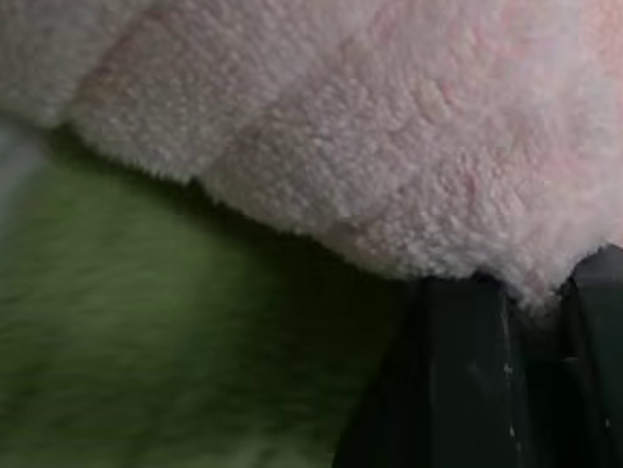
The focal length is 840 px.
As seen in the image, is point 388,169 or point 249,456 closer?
point 388,169

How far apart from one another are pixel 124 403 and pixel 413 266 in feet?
0.120

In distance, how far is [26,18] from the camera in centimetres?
7.8

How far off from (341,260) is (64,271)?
0.092ft

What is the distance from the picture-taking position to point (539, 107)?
76mm

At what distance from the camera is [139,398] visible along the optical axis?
9.5 cm

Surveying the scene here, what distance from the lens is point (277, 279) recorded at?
91mm

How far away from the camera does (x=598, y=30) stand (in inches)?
3.21

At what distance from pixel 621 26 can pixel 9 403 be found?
0.075m

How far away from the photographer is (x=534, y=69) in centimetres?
7.5

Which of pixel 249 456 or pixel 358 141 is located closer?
pixel 358 141

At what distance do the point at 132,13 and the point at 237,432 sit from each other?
0.048 m

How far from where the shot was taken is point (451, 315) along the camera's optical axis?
0.073 m

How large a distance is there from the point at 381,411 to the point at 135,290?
3.4 centimetres

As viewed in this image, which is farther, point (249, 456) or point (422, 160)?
point (249, 456)

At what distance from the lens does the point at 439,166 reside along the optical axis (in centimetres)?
7.5

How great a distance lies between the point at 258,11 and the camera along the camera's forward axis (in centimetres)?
7.1

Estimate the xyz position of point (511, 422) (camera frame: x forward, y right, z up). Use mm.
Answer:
(64, 15, -15)

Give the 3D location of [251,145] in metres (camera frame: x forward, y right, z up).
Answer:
(0.079, -0.005, 0.008)

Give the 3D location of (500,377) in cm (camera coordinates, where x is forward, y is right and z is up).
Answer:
(6.7, 1.5, -1.2)
